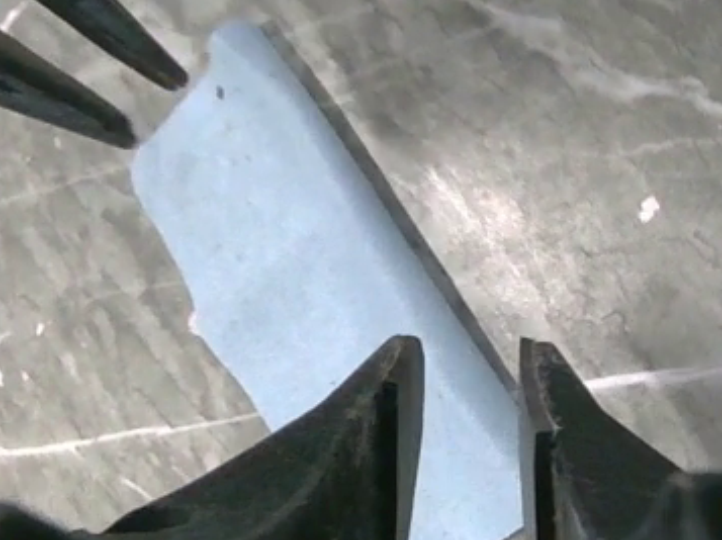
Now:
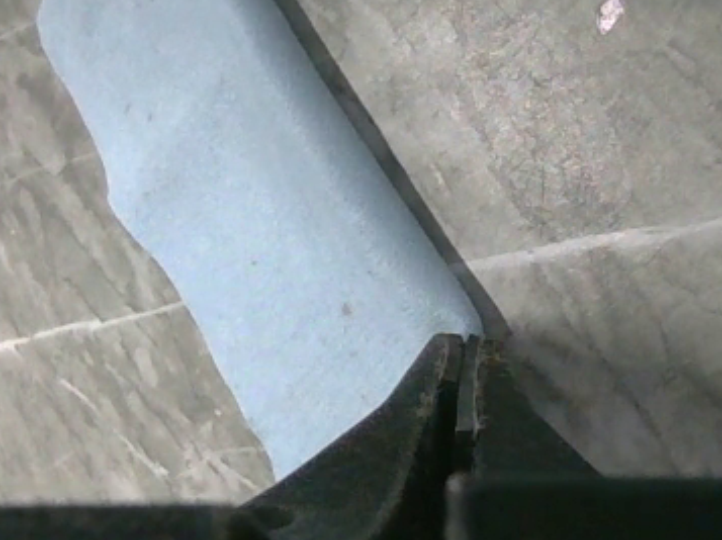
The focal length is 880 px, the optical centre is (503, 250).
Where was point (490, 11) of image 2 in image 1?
[550, 197]
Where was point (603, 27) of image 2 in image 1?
[643, 218]
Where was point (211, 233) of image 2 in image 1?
[292, 357]
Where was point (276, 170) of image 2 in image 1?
[358, 309]
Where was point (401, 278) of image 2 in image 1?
[467, 401]
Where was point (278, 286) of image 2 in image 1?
hidden
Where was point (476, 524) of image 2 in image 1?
on the gripper
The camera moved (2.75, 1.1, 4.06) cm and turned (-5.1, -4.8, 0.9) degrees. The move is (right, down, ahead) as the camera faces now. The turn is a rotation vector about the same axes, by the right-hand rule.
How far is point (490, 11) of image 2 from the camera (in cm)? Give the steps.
Same point in image 1: (550, 197)
Lens distortion: small
With the camera's turn undone = (550, 197) rotated by (5.1, 4.8, -0.9) degrees = (624, 116)
Parallax in x = 624 − 490 = 134 px
Pixels from centre = 624 − 503 = 121 px
Depth = (focal length × move right − pixels from centre × move ahead) ÷ parallax = (880 × 2.75 − 121 × 4.06) ÷ 134 = (2420 − 491.26) ÷ 134 = 1928.74 ÷ 134 = 14.4 cm
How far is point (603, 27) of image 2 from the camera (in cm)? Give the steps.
Same point in image 1: (643, 218)
Lens distortion: small
With the camera's turn undone = (643, 218) rotated by (5.1, 4.8, -0.9) degrees = (720, 135)
Parallax in x = 720 − 603 = 117 px
Pixels from centre = 720 − 503 = 217 px
Depth = (focal length × move right − pixels from centre × move ahead) ÷ parallax = (880 × 2.75 − 217 × 4.06) ÷ 117 = (2420 − 881.02) ÷ 117 = 1538.98 ÷ 117 = 13.2 cm
